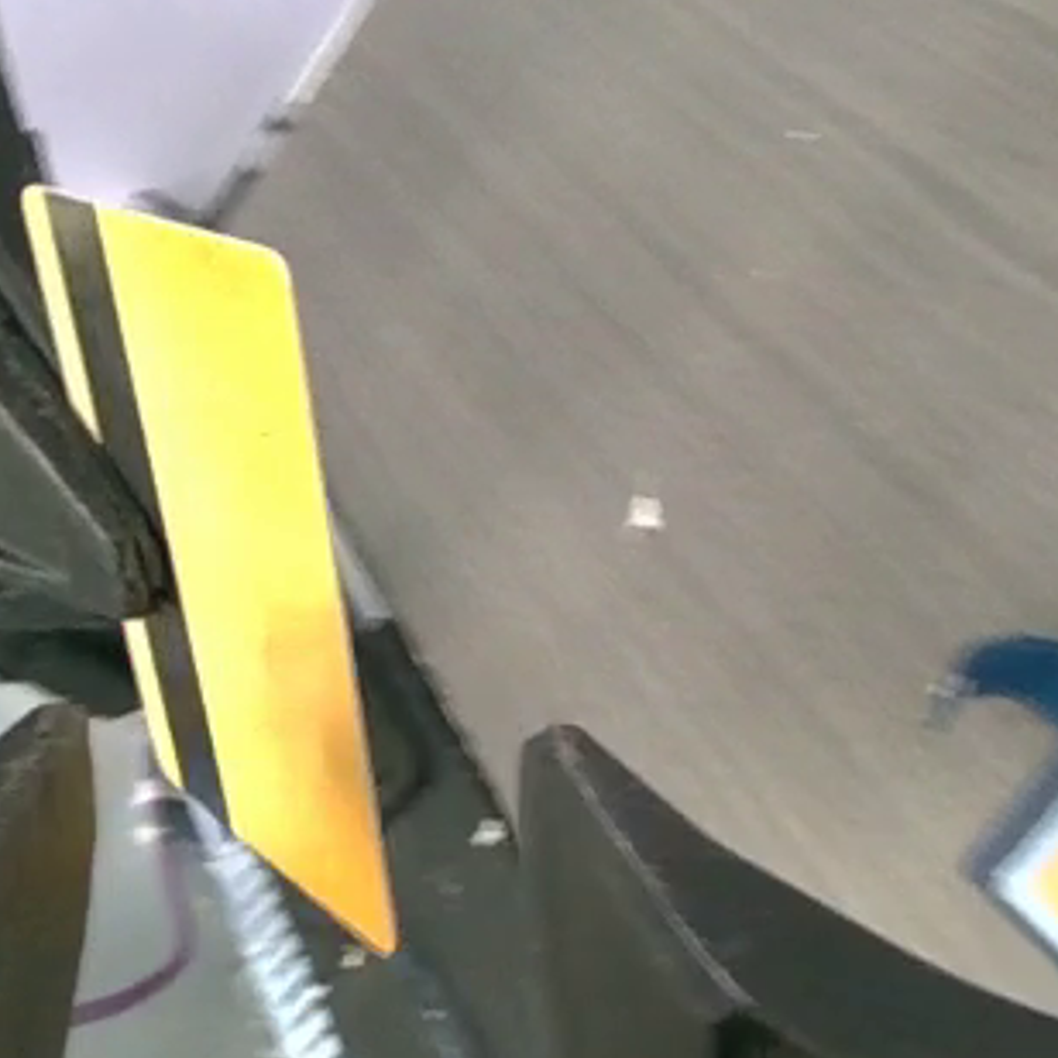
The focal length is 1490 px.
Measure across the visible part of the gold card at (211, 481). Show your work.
Physical size ≈ 8.4 cm
Edges: (151, 218), (307, 895)
Size in the image = √((307 − 151)² + (895 − 218)²) = 695 px
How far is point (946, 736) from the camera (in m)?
0.381
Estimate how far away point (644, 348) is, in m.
0.496
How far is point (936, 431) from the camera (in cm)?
40.4
